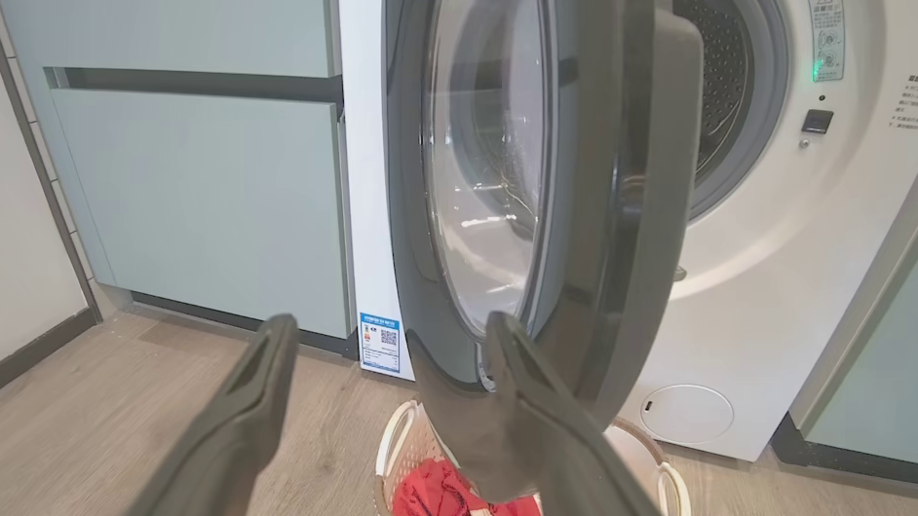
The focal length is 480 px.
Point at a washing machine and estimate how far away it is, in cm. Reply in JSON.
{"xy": [839, 19], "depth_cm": 40.0}
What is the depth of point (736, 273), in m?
0.53
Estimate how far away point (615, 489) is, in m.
0.07
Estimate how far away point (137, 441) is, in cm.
73.8
